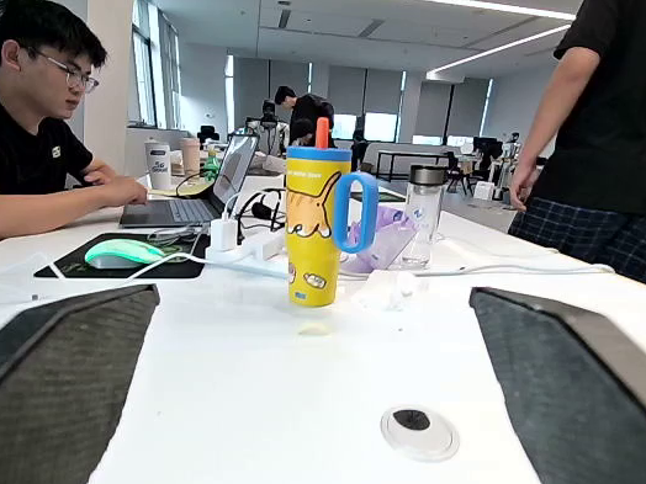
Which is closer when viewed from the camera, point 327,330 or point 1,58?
point 327,330

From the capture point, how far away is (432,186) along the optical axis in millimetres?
663

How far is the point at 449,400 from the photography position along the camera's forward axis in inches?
12.85

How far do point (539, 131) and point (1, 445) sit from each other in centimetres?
133.2

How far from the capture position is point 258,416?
28.9 cm

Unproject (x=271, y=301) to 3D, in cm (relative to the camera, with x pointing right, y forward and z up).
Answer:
(-7.1, 51.1, -8.3)

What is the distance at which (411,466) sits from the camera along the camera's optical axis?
0.253 m

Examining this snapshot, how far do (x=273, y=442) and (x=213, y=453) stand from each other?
0.139 ft

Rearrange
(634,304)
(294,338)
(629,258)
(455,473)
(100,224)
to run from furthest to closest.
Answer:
(629,258)
(100,224)
(634,304)
(294,338)
(455,473)

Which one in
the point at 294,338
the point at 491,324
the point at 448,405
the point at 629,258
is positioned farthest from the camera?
the point at 629,258

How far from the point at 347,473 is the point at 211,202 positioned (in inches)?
39.35

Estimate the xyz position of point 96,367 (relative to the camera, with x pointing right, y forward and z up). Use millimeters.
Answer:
(-44, 70, -24)

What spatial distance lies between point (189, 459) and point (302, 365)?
142 mm

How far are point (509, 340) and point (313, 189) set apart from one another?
39.5 cm

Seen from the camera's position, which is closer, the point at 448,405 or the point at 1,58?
the point at 448,405

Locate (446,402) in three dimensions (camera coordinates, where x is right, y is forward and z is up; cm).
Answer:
(10.9, 32.4, -14.2)

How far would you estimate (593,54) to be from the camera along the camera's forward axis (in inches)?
41.67

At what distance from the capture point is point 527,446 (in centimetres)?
7.2

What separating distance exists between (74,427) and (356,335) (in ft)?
1.266

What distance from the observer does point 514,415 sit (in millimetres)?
76

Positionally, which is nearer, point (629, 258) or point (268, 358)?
point (268, 358)

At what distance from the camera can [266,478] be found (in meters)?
0.235

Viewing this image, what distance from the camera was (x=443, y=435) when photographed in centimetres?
28.1
